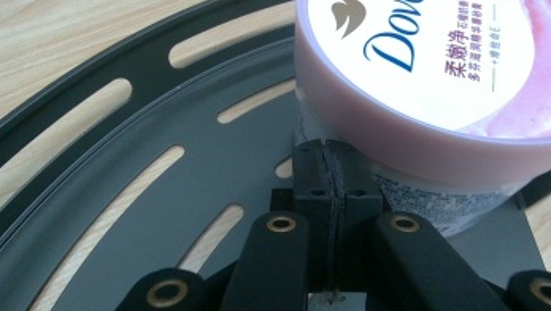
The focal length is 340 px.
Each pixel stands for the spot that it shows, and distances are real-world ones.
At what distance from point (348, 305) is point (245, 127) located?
89mm

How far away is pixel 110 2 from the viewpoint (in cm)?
21.5

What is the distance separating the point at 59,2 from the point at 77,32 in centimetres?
3.4

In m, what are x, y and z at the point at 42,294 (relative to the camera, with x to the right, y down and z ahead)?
(-0.083, 0.050, 0.125)

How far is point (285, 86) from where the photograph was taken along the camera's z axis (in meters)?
0.173

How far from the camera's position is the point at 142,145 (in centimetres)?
15.4

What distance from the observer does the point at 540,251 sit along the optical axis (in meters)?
0.129

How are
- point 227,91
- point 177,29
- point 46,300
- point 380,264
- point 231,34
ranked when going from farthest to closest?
point 231,34 > point 227,91 > point 177,29 > point 46,300 > point 380,264

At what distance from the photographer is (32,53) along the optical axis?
19.2 centimetres

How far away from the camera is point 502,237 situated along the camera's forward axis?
130 mm

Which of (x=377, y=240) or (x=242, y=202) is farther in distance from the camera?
(x=242, y=202)

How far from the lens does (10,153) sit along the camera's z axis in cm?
12.2

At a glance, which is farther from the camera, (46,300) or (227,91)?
(227,91)

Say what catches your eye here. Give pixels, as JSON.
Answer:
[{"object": "Dove tub", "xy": [462, 88]}]

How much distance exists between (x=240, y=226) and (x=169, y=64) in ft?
0.258

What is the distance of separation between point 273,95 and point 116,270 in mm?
101

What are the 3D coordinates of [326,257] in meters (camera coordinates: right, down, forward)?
(0.012, 0.024, 0.080)

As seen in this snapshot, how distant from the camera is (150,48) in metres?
0.142
